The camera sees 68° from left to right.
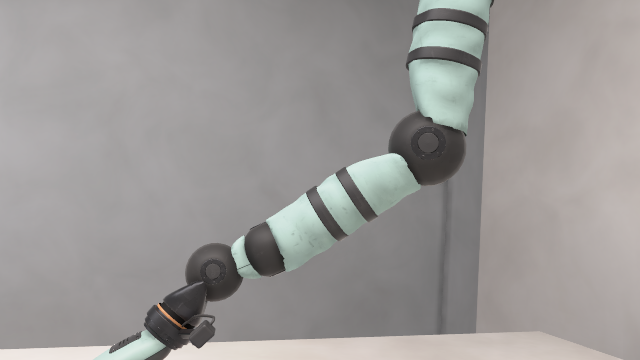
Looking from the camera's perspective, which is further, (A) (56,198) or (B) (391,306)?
(B) (391,306)

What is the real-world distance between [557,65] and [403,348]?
1293 mm

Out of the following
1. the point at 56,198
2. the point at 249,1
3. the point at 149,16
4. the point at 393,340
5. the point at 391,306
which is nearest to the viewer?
the point at 393,340

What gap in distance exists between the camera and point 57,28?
6.268ft

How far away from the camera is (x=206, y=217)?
208.4 cm

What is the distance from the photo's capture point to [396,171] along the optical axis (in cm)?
58.5

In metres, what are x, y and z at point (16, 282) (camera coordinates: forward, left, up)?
(1.830, 1.175, -0.397)

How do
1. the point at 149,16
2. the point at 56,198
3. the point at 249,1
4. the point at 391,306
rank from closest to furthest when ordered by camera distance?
the point at 56,198
the point at 149,16
the point at 249,1
the point at 391,306

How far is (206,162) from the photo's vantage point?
209.2 centimetres

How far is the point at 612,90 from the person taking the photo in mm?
1583

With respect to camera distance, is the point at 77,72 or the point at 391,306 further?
the point at 391,306

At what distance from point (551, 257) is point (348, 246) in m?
0.908

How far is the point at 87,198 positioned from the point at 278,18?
3.823ft

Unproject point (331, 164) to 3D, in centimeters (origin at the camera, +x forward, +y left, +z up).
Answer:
(229.4, -5.6, 7.5)

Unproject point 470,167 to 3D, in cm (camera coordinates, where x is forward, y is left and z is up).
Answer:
(234.9, -74.8, 6.2)

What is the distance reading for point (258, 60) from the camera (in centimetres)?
218.9

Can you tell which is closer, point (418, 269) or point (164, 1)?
point (164, 1)

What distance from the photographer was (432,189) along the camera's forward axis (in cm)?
248.4

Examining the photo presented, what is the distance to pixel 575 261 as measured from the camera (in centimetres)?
166.4

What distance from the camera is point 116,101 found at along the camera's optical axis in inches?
77.78

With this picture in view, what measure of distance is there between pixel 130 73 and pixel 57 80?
0.277 metres

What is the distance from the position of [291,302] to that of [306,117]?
2.867ft

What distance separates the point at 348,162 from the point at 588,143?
3.428 feet
